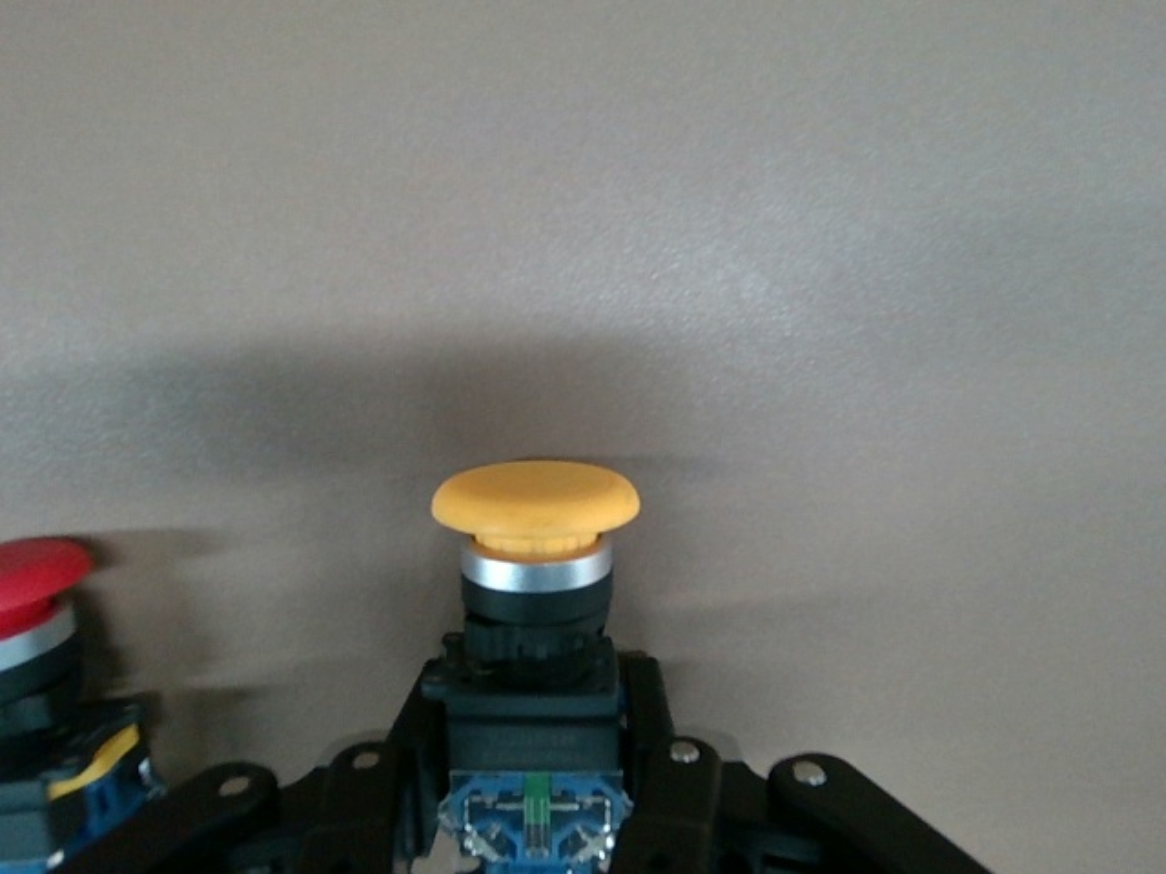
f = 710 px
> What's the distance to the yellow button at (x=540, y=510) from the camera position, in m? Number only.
0.13
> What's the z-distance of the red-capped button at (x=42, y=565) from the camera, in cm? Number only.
14
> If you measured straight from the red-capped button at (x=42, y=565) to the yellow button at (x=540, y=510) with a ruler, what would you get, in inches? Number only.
4
